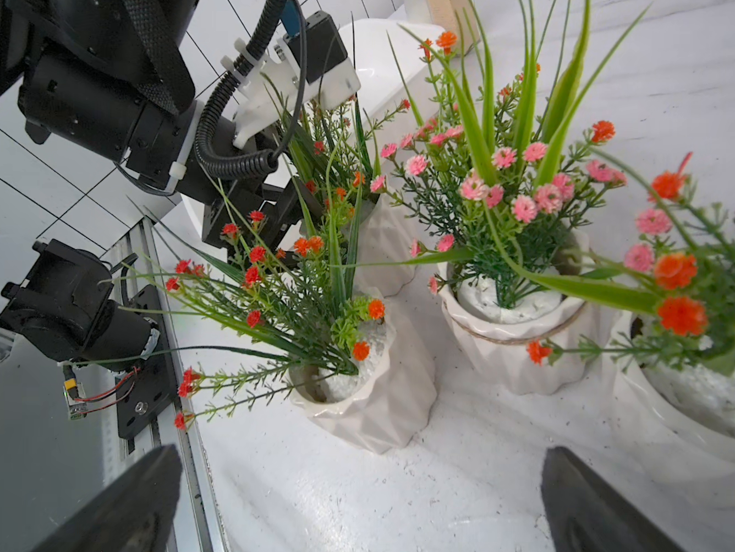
Facing the lens head-on, would the pot at (x=728, y=472) be off to your left or right? Answer: left
To get the pot at (x=728, y=472) out of the picture by the shortest sideways route, do I slide it right or left? Answer: right
